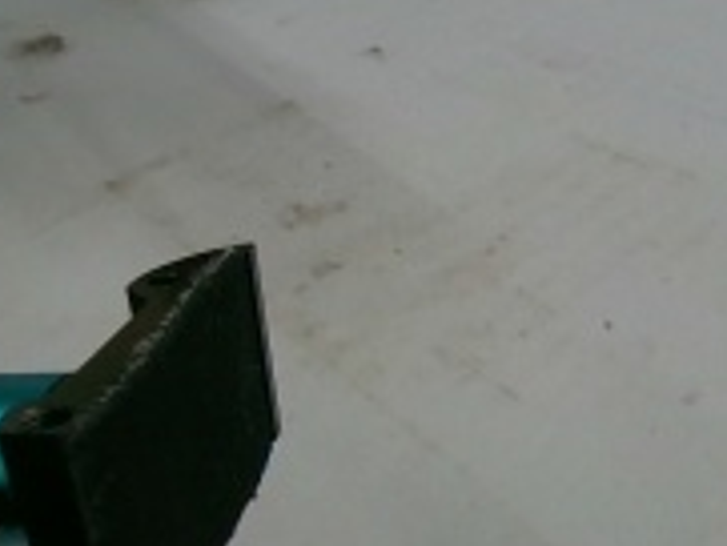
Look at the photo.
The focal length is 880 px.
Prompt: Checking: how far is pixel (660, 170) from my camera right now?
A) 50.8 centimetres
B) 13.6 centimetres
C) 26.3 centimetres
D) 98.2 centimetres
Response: C

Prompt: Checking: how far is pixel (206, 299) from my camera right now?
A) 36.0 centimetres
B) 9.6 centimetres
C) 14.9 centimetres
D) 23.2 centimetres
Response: B

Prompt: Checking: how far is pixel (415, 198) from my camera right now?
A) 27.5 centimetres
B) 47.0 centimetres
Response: A

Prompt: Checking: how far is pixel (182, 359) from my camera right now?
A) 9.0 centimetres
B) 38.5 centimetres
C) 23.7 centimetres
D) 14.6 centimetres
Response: A

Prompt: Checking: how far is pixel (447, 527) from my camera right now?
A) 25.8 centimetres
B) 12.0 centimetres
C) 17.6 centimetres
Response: C

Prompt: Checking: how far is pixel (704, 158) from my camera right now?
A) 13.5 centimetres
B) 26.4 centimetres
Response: B

